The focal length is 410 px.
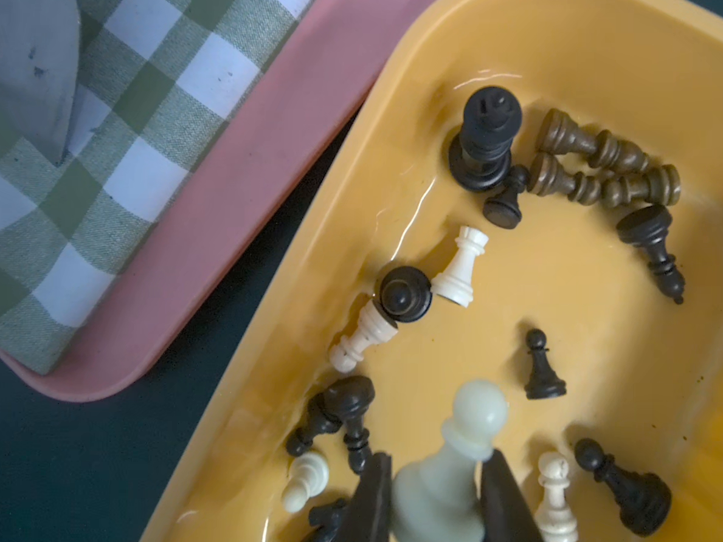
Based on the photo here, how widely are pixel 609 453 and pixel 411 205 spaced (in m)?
0.121

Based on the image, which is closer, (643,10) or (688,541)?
(643,10)

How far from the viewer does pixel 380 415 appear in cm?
16.8

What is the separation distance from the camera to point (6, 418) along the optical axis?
0.668 feet

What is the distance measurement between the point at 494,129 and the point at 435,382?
0.096 metres

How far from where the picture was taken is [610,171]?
0.147 meters

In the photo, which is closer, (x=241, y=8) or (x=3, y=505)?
(x=241, y=8)

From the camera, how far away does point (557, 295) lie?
15.4 cm

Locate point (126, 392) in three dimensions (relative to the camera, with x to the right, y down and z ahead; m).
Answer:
(-0.095, 0.047, 0.193)

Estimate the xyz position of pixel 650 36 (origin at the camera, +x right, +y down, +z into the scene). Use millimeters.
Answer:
(82, -62, 100)

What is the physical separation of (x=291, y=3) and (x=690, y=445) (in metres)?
0.216

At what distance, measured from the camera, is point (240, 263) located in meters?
0.183

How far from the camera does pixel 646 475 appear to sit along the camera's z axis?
139 millimetres

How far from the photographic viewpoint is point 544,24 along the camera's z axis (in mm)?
115

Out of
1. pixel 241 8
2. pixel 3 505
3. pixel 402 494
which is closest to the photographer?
pixel 402 494

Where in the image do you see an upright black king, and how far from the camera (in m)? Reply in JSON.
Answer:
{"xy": [488, 135], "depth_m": 0.115}

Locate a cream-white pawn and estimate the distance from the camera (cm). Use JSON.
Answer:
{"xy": [443, 502], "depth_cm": 8.4}

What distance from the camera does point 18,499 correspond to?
20.3 centimetres

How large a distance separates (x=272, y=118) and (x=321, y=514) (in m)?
0.147
